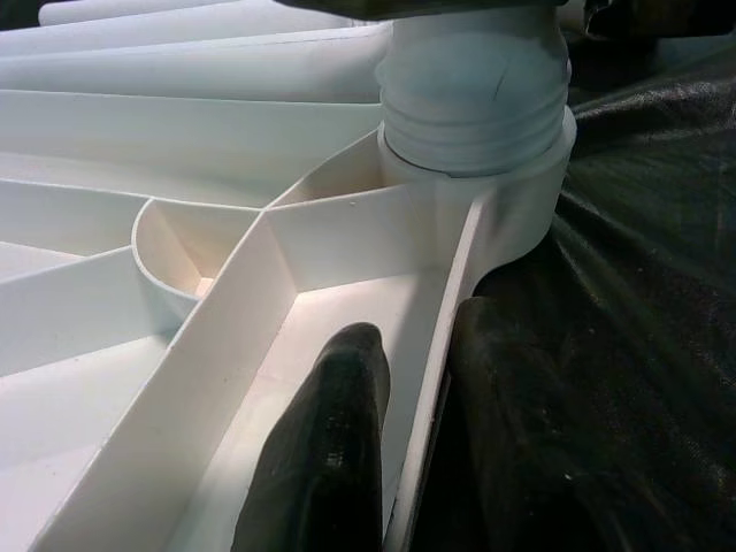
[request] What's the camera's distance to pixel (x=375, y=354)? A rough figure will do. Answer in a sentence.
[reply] The scene depth at pixel (x=375, y=354) is 80mm.
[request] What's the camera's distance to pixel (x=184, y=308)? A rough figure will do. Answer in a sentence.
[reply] The scene depth at pixel (x=184, y=308) is 137mm.
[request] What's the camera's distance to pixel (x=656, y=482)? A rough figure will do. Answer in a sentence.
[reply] The scene depth at pixel (x=656, y=482) is 90mm.
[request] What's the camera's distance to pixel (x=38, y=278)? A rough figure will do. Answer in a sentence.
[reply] The scene depth at pixel (x=38, y=278) is 139mm.
